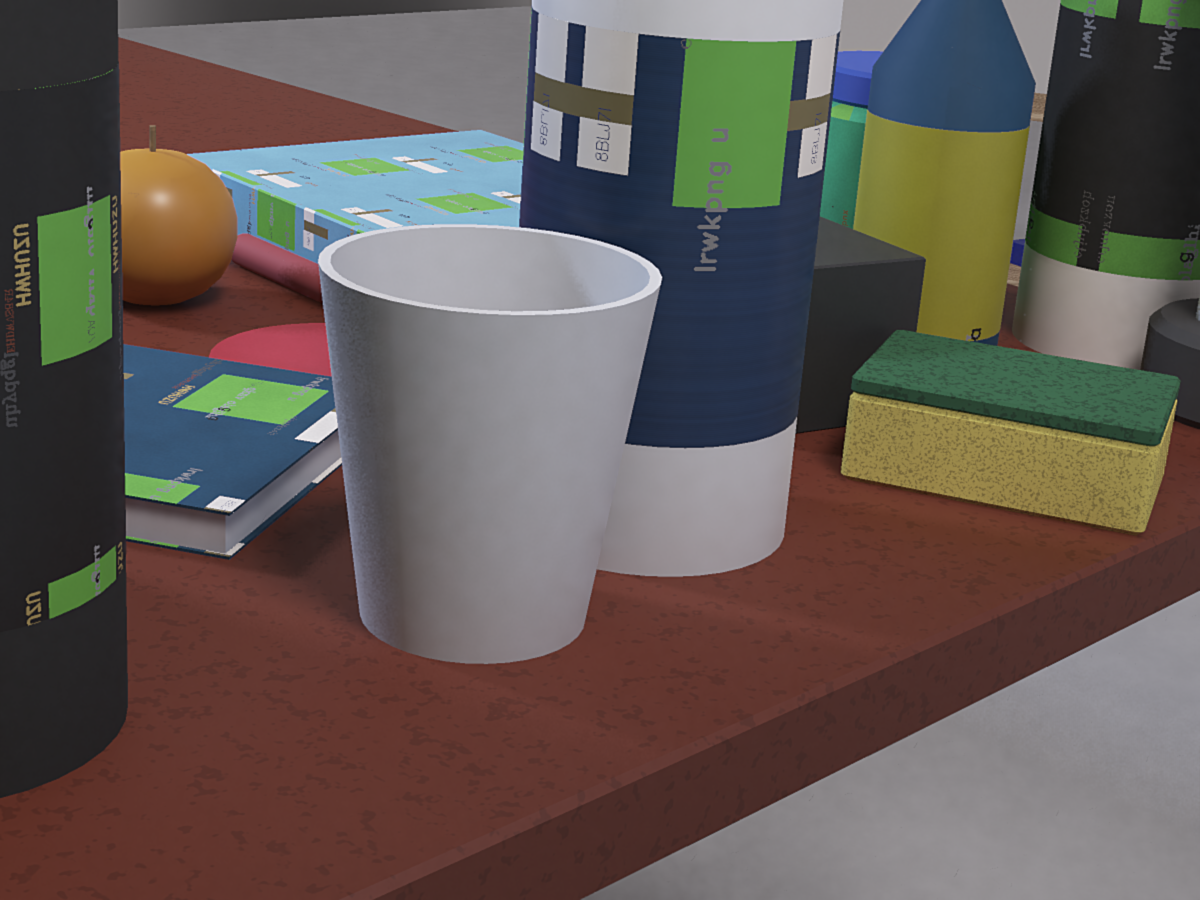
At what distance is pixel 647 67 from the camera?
516 mm

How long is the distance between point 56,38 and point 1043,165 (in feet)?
1.676

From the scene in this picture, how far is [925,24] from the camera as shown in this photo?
73.9 centimetres

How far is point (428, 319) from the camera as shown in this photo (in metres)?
0.460

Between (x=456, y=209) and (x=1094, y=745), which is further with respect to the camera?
(x=1094, y=745)

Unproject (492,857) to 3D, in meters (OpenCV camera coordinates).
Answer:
(-0.024, 0.090, 0.427)

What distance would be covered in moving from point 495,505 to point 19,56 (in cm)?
16.4

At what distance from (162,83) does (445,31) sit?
4956 millimetres

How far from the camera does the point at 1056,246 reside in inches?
31.34

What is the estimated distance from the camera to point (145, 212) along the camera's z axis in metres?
0.749

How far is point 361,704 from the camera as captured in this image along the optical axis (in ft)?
1.570

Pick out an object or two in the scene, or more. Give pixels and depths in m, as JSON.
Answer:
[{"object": "sponge", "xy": [1011, 430], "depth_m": 0.625}]

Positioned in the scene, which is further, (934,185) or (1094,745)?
(1094,745)

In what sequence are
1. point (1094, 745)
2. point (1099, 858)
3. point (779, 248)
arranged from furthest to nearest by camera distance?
point (1094, 745)
point (1099, 858)
point (779, 248)

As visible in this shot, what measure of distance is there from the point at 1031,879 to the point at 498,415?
1308mm

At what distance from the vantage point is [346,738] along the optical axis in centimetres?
46.2

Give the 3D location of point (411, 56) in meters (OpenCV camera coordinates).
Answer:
(-0.542, -1.132, 5.577)

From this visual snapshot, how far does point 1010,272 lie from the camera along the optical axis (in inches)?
105.61
